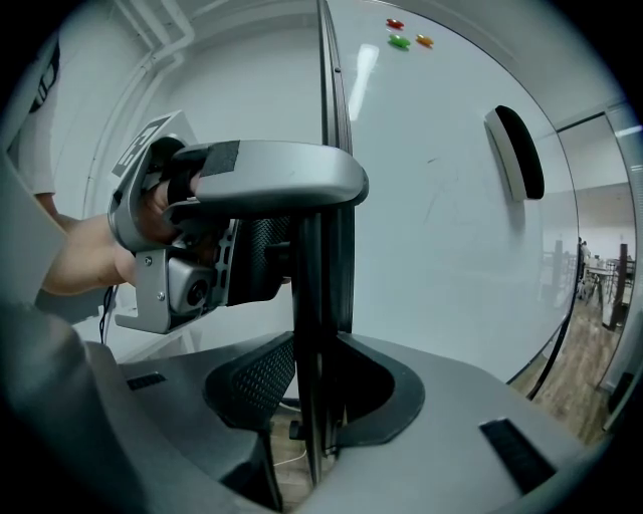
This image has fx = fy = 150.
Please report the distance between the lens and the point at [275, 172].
Approx. 6.8cm.
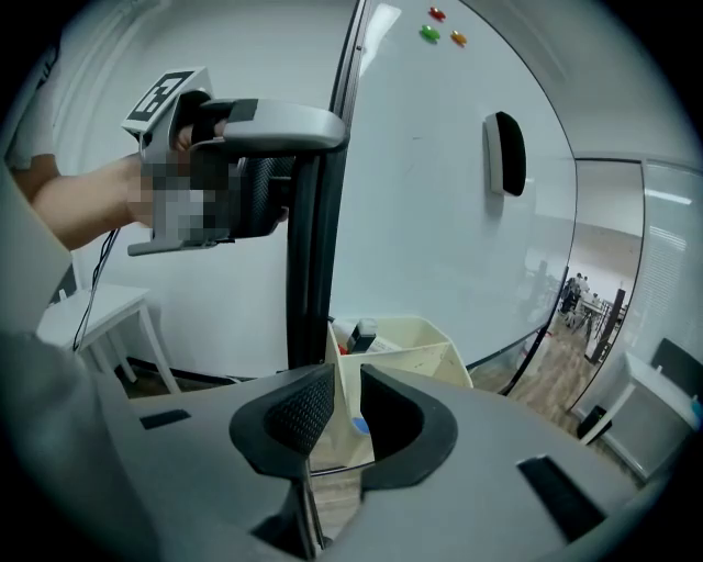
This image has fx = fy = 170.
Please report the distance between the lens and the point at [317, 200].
Approx. 12.1cm.
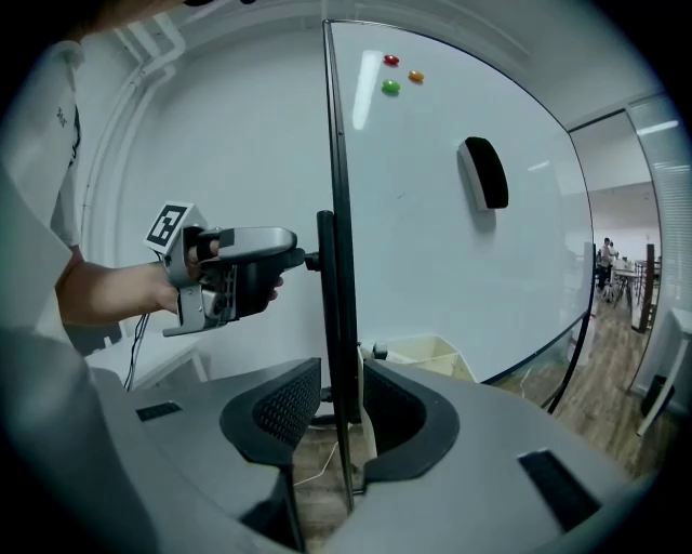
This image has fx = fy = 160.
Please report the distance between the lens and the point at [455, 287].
Approx. 20.7cm.
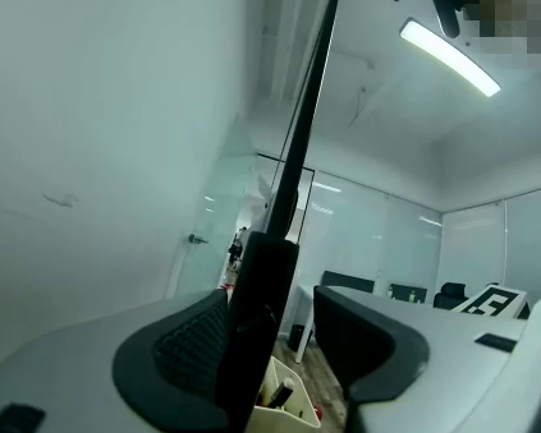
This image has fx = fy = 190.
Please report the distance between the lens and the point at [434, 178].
Approx. 254.1cm.
